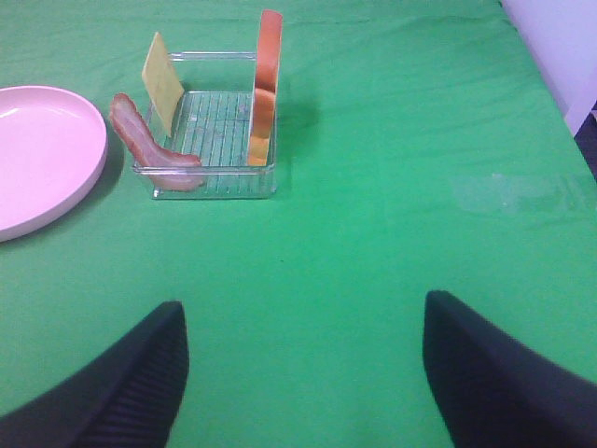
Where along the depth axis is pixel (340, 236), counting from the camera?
roughly 43.2 centimeters
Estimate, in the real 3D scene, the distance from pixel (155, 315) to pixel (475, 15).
roughly 71.0 centimeters
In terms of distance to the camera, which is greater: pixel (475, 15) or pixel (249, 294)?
pixel (475, 15)
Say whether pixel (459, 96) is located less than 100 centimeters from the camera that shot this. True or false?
true
